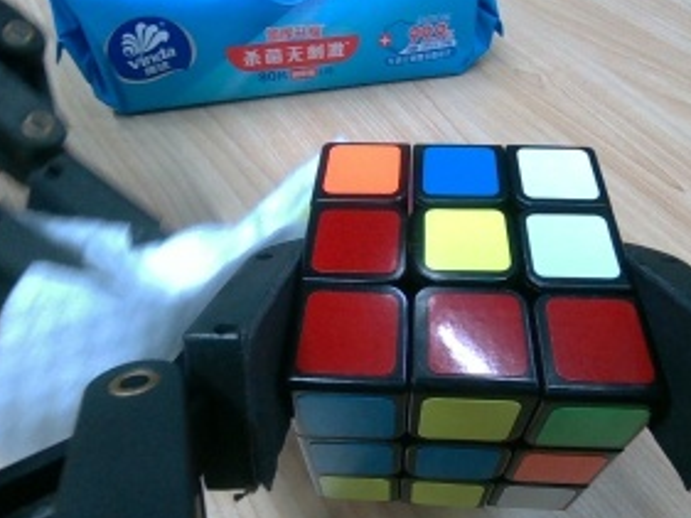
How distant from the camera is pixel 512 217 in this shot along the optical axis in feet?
0.280

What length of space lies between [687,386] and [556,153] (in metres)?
0.046

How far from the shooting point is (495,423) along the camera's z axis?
7.4 centimetres

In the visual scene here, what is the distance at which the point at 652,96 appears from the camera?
27.4 centimetres

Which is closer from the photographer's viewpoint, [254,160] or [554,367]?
[554,367]

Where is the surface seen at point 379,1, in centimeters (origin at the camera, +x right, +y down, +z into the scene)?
(1.6, -11.7, 24.2)

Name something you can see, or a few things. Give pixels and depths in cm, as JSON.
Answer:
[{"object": "wipe", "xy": [94, 305], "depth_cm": 10.5}, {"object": "scrambled puzzle cube", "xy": [463, 320], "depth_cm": 7.3}]

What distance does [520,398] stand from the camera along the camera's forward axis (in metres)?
0.068

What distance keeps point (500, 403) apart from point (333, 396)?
0.073ft

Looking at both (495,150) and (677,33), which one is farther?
(677,33)

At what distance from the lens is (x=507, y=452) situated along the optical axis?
0.269 ft

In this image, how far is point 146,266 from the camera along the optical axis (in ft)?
0.354

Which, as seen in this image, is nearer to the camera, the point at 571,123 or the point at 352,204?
the point at 352,204

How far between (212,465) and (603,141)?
0.247 metres

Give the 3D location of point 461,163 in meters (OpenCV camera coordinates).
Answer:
(0.021, -0.017, 0.093)

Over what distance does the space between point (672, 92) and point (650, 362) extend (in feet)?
0.896

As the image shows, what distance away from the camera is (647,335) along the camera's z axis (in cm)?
7.2

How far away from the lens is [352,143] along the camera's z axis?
0.098 m
